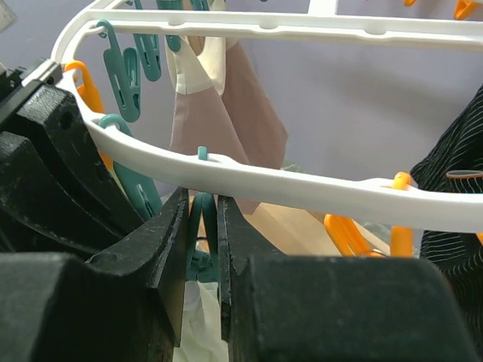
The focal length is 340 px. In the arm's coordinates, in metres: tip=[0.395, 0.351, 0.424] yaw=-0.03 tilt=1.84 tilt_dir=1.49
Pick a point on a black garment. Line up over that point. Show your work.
Black garment: at (450, 169)
Where the gripper would land: (203, 196)
Offset right in the picture ≈ 0.211 m
Offset up in the picture ≈ 0.152 m
Picture right, in the arm's axes = (cos(yaw), sin(yaw)) = (cos(-0.03), sin(-0.03)) = (1.000, -0.030)
Picture up, in the arm's axes = (-sin(yaw), cos(yaw)) = (0.030, 1.000)
Move = offset right × picture right + offset up × picture up = 0.211 × (1.000, -0.030) + 0.152 × (0.030, 1.000) = (0.216, 0.146) m
New position = tip + move = (0.395, 0.351) + (0.216, 0.146) = (0.611, 0.497) m
Distance to move = √(0.216² + 0.146²) = 0.261 m
Lined up to begin with (within 0.02 m)? 0.261 ≥ 0.02, so no
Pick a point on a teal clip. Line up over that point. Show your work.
Teal clip: at (122, 67)
Where the gripper would land: (203, 196)
Offset right in the picture ≈ -0.057 m
Offset up in the picture ≈ 0.114 m
Picture right, in the arm's axes = (cos(yaw), sin(yaw)) = (cos(-0.03), sin(-0.03)) = (1.000, -0.030)
Picture up, in the arm's axes = (-sin(yaw), cos(yaw)) = (0.030, 1.000)
Move = offset right × picture right + offset up × picture up = -0.057 × (1.000, -0.030) + 0.114 × (0.030, 1.000) = (-0.054, 0.116) m
New position = tip + move = (0.395, 0.351) + (-0.054, 0.116) = (0.341, 0.467) m
Distance to move = √((-0.054)² + 0.116²) = 0.128 m
Lined up to begin with (within 0.02 m)? 0.128 ≥ 0.02, so no
